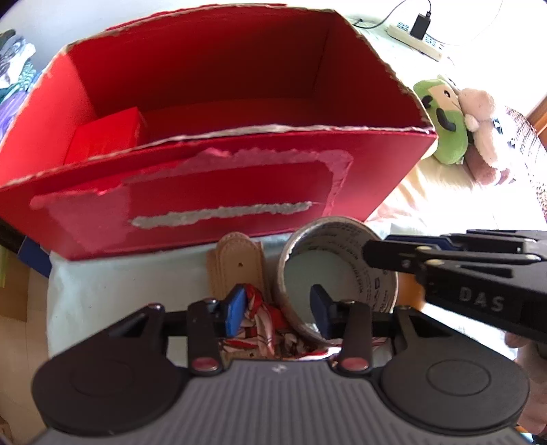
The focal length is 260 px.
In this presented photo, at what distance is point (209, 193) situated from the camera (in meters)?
0.14

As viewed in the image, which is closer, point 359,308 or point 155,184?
point 359,308

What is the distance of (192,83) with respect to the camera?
0.25 m

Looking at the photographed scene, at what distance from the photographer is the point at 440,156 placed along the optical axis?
274mm

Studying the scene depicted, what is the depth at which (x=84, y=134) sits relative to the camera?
0.19 m

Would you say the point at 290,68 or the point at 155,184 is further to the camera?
the point at 290,68

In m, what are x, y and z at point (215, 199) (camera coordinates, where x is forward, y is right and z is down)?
(0.145, -0.039, -0.016)

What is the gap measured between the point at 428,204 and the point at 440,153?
3.14 inches

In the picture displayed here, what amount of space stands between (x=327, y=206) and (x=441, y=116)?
19.8 centimetres

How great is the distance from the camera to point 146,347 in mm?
62

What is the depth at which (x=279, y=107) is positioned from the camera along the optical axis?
0.28 meters

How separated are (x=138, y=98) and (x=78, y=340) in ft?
0.89

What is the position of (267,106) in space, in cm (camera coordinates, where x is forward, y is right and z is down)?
(28.4, -1.8, -14.6)

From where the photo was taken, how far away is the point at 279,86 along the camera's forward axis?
27.9 cm

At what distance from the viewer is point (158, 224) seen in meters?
0.16

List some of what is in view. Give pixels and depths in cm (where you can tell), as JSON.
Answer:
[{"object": "beige leather strap", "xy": [239, 270], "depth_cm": 17.3}, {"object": "red-and-white patterned scarf", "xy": [263, 318]}, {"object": "smaller red box", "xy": [105, 137], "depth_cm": 18.9}]

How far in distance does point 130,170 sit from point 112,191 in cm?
2.2

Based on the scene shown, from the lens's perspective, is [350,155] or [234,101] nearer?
[350,155]
